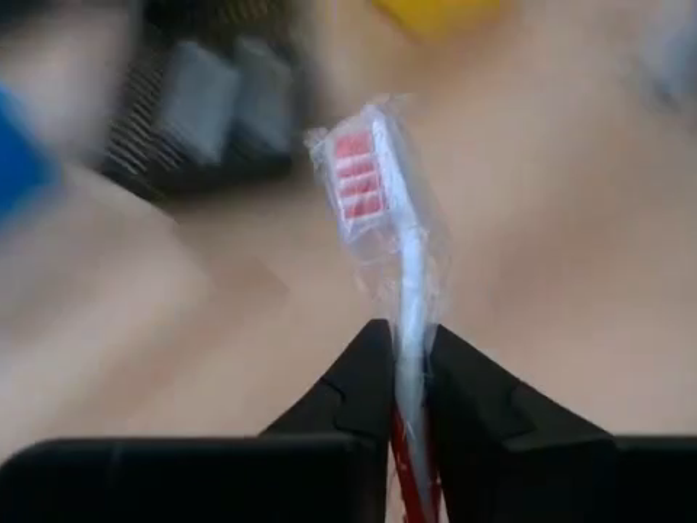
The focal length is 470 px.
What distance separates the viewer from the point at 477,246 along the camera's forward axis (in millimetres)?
222

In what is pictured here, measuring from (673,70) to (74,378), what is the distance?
0.351 meters

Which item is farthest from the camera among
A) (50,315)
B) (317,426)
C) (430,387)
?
(50,315)

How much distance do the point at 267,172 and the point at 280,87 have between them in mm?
68

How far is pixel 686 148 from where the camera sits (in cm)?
23.2

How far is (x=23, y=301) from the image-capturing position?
0.785 ft

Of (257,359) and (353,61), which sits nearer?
(257,359)

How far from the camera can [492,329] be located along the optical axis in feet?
0.661

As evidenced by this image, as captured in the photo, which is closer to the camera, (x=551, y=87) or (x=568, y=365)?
(x=568, y=365)

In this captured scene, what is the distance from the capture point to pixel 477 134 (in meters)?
0.254

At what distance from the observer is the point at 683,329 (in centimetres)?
19.1

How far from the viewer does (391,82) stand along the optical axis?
0.282 meters

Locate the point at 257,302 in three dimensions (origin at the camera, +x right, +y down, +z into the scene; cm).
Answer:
(-4.2, 1.9, 22.2)

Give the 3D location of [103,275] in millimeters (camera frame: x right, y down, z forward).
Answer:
(-124, 7, 241)

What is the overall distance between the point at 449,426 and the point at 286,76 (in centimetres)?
25.3

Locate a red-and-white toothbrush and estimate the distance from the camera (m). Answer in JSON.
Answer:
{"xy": [382, 218], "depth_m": 0.125}

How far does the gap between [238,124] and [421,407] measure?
22.2cm

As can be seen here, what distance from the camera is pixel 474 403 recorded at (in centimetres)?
6.6
